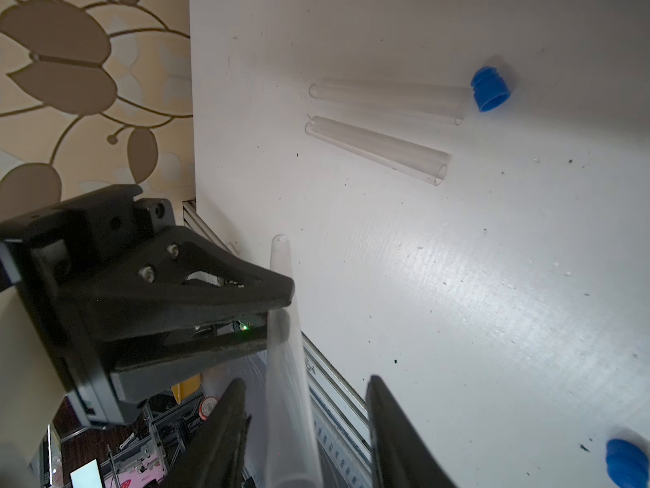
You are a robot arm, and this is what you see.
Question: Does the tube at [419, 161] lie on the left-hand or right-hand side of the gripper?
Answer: Right.

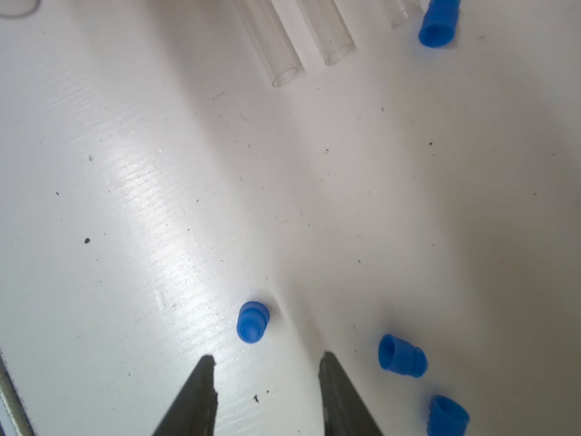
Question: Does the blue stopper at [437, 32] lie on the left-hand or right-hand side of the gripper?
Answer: Right.

